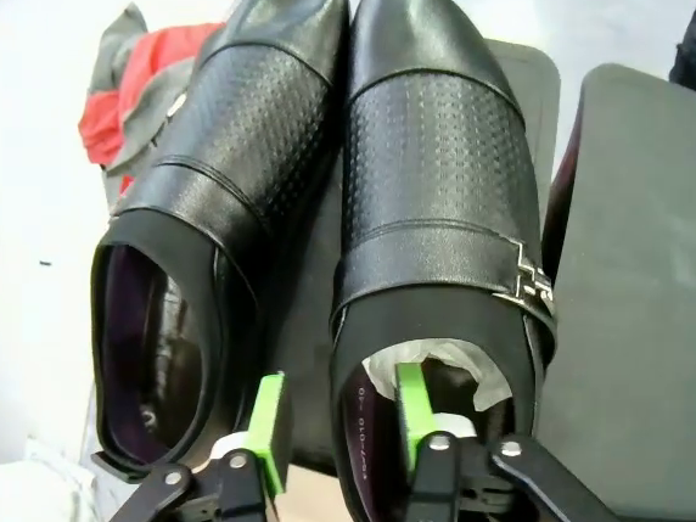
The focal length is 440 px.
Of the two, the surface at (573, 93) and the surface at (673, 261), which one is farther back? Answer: surface at (573, 93)
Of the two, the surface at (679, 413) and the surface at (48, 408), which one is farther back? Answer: surface at (48, 408)
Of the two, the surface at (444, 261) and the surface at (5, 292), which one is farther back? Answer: surface at (5, 292)
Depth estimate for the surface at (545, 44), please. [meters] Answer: 1.28
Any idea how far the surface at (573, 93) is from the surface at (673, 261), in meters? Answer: 1.29
